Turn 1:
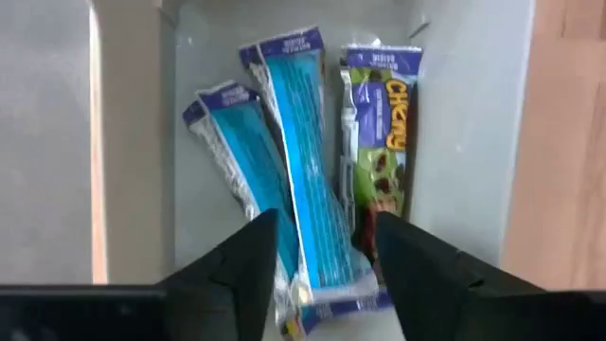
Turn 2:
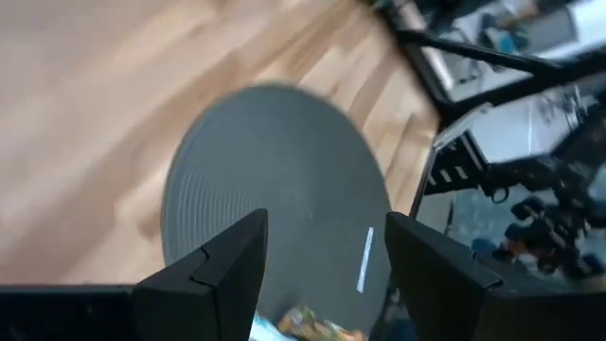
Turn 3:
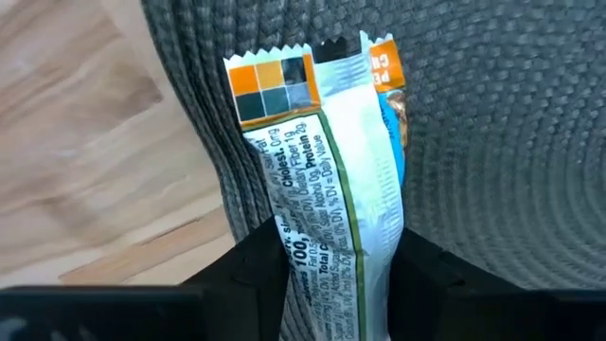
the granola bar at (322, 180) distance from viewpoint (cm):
6.6
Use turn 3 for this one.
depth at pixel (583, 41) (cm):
8.5
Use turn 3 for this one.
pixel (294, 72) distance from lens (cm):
6.3
